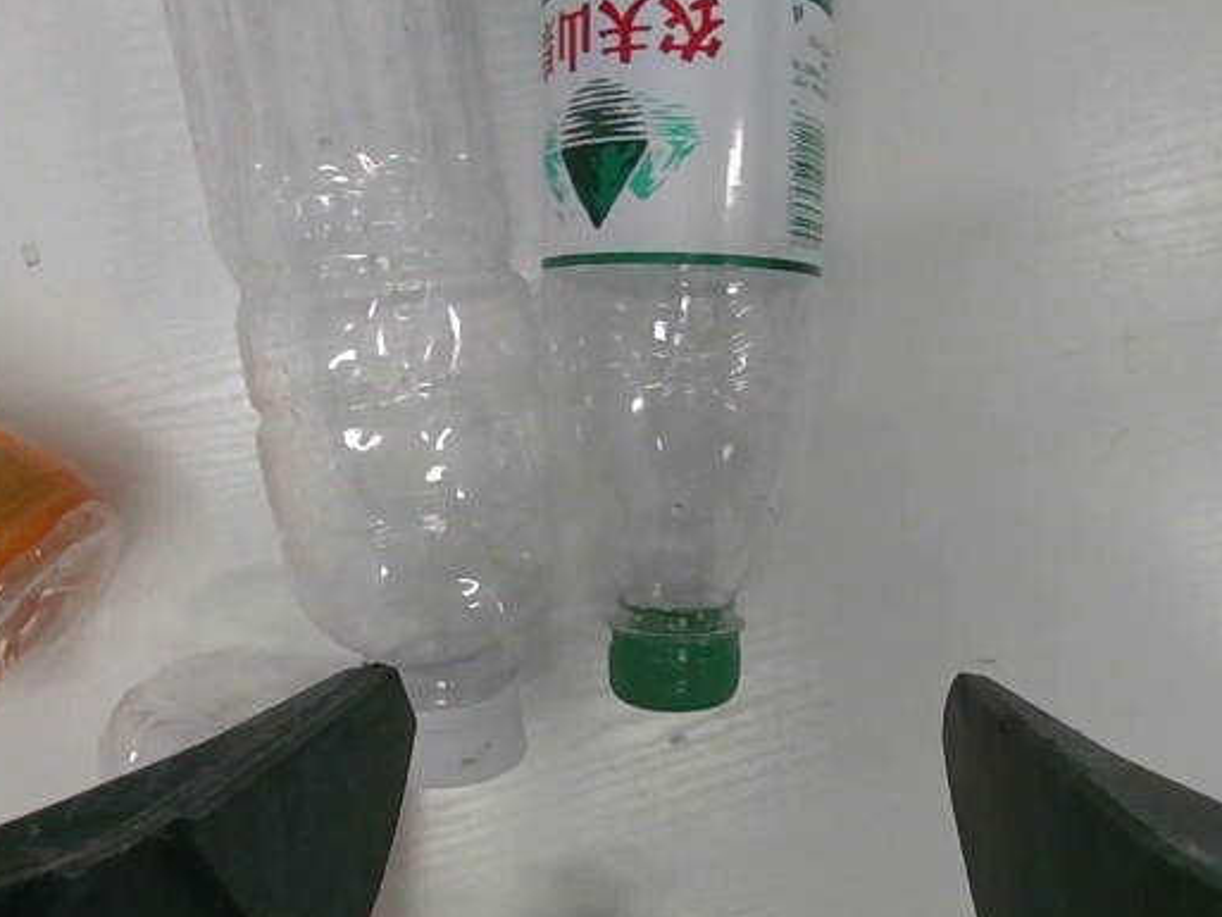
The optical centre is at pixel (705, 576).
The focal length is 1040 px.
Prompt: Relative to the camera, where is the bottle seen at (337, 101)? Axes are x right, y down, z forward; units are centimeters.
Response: (-7.1, -9.1, 19.7)

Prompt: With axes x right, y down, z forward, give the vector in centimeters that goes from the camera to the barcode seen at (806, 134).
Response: (2.1, -9.1, 21.2)

